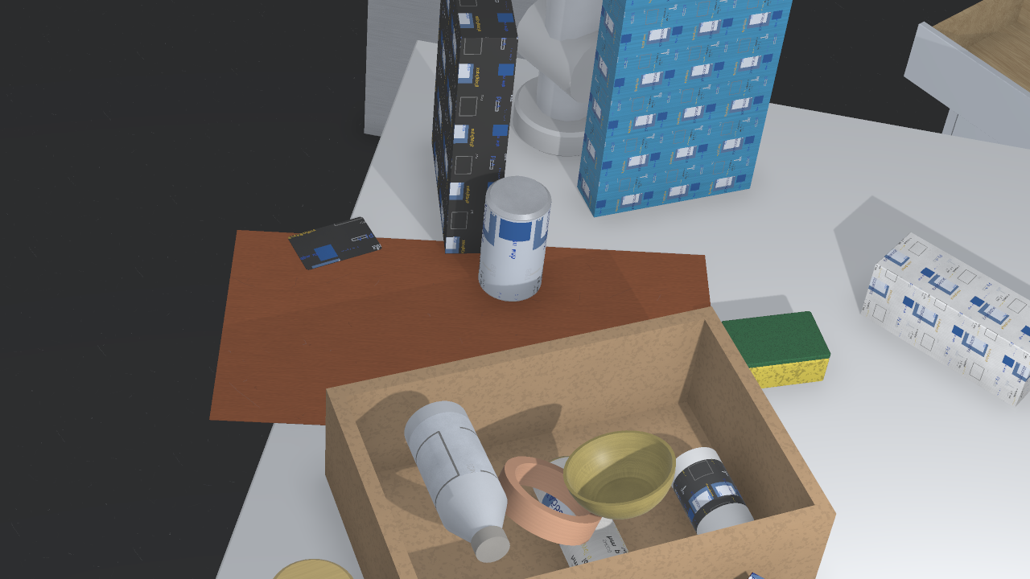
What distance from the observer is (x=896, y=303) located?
190.5 cm

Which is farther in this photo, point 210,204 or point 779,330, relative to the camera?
point 210,204

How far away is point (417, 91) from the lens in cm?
215.3

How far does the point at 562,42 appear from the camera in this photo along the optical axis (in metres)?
2.005

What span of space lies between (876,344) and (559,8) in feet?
1.598

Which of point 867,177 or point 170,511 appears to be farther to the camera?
point 170,511

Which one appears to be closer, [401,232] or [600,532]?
[600,532]

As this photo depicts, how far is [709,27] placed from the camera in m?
1.882

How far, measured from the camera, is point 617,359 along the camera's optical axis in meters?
1.752

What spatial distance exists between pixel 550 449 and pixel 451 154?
0.319 m

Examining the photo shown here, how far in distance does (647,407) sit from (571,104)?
1.341ft

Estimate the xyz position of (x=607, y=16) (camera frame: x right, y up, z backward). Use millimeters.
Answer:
(94, 275, -1872)

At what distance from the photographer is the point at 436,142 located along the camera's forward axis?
79.94 inches

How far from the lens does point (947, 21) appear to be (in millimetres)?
2809

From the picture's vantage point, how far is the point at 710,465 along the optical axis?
67.43 inches

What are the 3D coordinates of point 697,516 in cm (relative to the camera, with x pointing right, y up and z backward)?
(16.6, -20.7, -169.0)

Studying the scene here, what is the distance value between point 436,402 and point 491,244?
0.923ft

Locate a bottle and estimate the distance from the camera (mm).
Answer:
(459, 477), 1566 mm
